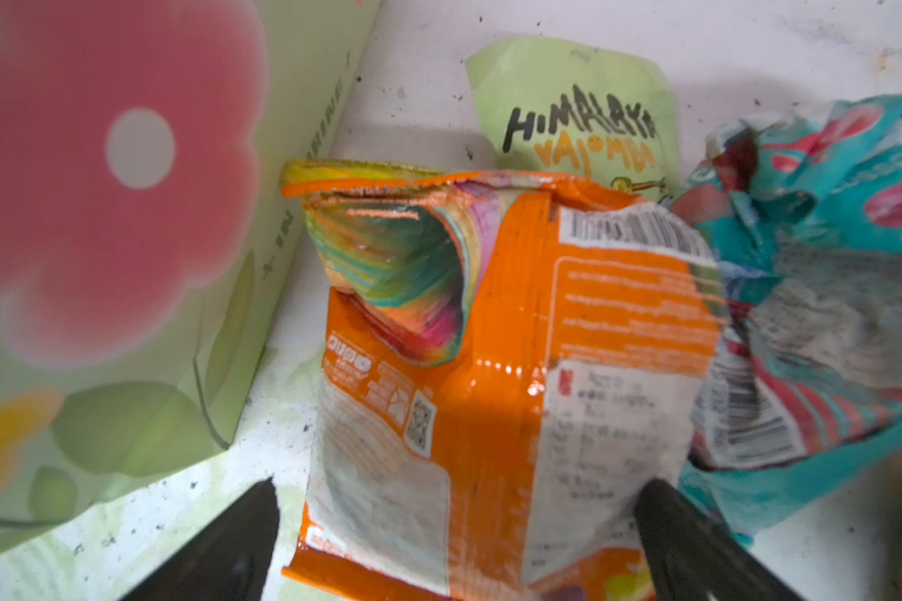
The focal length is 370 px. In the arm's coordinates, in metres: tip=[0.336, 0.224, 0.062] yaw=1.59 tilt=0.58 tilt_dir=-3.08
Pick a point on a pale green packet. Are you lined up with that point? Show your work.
Pale green packet: pixel (569, 108)
Where the gripper would land: (453, 502)
Error right in the image ≈ 0.041 m
Error up in the image ≈ 0.115 m
Image right, in the arm's axes = (cos(yaw), sin(yaw)) = (cos(1.59), sin(1.59)) = (-0.019, 1.000)
Image up, in the arm's axes = (-sin(yaw), cos(yaw)) = (-1.000, -0.019)
Move = error right · image right + error up · image up = 0.041 · (-0.019, 1.000) + 0.115 · (-1.000, -0.019) = (-0.116, 0.039) m
New position = tip + move = (0.336, 0.224) + (-0.116, 0.039) = (0.220, 0.263) m
Distance to move = √((-0.116)² + 0.039²) = 0.122 m
Lined up (within 0.02 m)? 0.122 ≥ 0.02, so no
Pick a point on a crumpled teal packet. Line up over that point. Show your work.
Crumpled teal packet: pixel (853, 227)
Where the gripper would land: (453, 502)
Error right in the image ≈ 0.106 m
Error up in the image ≈ 0.067 m
Image right, in the arm's axes = (cos(yaw), sin(yaw)) = (cos(1.59), sin(1.59)) = (-0.019, 1.000)
Image up, in the arm's axes = (-sin(yaw), cos(yaw)) = (-1.000, -0.019)
Move = error right · image right + error up · image up = 0.106 · (-0.019, 1.000) + 0.067 · (-1.000, -0.019) = (-0.069, 0.105) m
New position = tip + move = (0.336, 0.224) + (-0.069, 0.105) = (0.267, 0.329) m
Distance to move = √((-0.069)² + 0.105²) = 0.126 m
Lined up already (within 0.02 m)? 0.126 ≥ 0.02, so no
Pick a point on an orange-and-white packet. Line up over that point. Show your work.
Orange-and-white packet: pixel (511, 369)
Where the gripper would land: (453, 502)
Error right in the image ≈ 0.012 m
Error up in the image ≈ 0.034 m
Image right, in the arm's axes = (cos(yaw), sin(yaw)) = (cos(1.59), sin(1.59)) = (-0.019, 1.000)
Image up, in the arm's axes = (-sin(yaw), cos(yaw)) = (-1.000, -0.019)
Move = error right · image right + error up · image up = 0.012 · (-0.019, 1.000) + 0.034 · (-1.000, -0.019) = (-0.034, 0.011) m
New position = tip + move = (0.336, 0.224) + (-0.034, 0.011) = (0.302, 0.235) m
Distance to move = √((-0.034)² + 0.011²) = 0.036 m
Lined up already (within 0.02 m)? 0.036 ≥ 0.02, so no
